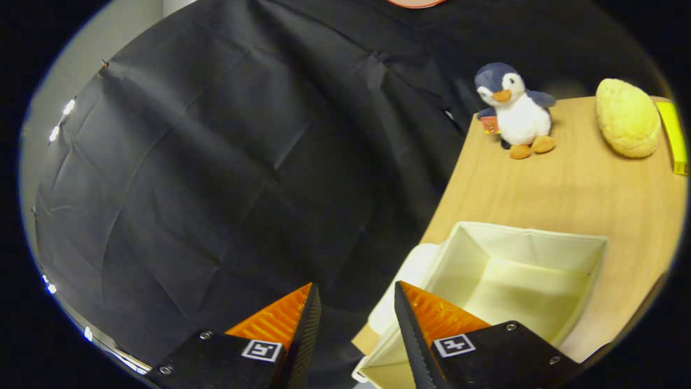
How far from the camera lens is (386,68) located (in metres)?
0.76

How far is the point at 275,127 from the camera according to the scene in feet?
2.37

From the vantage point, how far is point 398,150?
2.883 ft

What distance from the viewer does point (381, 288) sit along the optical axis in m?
0.83

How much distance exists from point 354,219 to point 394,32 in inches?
31.41

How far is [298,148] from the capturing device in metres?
0.75

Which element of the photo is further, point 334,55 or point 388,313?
point 334,55

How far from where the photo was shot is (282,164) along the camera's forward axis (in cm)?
72.8

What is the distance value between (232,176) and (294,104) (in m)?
0.35

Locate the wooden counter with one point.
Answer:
(565, 188)

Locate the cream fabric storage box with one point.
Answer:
(517, 273)

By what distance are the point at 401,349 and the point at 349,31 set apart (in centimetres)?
109.2

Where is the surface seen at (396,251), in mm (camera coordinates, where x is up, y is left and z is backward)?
(-260, -201, -873)

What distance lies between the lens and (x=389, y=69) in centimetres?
75.9

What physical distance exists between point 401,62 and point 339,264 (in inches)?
34.99

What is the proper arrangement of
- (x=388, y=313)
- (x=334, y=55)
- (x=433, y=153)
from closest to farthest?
(x=388, y=313)
(x=334, y=55)
(x=433, y=153)

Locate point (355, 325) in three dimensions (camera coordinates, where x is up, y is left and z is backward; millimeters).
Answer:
(-589, -33, -771)

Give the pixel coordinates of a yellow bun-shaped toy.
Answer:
(628, 118)

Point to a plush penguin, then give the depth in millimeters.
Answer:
(517, 111), 338 millimeters

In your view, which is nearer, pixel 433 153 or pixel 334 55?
pixel 334 55

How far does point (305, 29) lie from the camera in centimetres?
69.4
